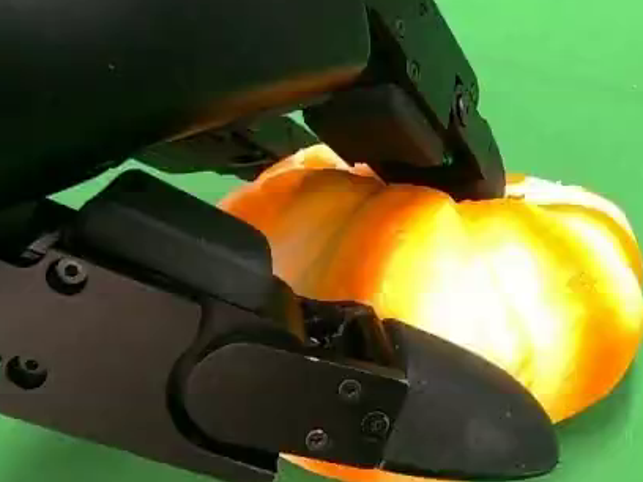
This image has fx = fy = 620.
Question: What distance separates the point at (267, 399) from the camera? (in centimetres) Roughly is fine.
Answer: 8 cm

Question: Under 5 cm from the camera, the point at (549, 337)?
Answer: no

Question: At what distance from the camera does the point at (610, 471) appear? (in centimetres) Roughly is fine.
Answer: 13 cm

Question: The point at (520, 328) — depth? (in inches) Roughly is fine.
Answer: 5 in

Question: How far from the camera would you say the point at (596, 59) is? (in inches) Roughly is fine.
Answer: 9 in

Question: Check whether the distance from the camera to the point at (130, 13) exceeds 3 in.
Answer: no

